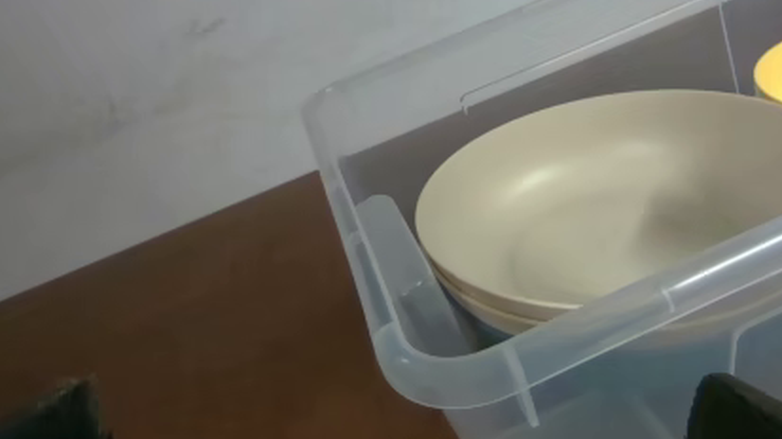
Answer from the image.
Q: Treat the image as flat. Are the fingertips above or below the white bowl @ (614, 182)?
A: below
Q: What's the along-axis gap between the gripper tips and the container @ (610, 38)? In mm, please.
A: 343 millimetres
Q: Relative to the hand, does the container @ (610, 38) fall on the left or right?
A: right
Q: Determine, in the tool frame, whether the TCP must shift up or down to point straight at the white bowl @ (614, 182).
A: down
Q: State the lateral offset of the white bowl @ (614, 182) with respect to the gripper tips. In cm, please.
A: 13.1 centimetres right
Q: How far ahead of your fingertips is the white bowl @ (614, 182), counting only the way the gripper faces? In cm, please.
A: 27.5 centimetres
